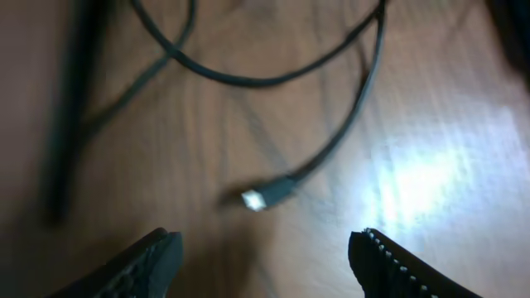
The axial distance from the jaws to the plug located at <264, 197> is 0.06 m.
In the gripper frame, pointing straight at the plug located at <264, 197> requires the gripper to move down.
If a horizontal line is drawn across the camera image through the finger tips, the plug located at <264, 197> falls above it.
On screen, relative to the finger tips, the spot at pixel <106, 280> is lower.
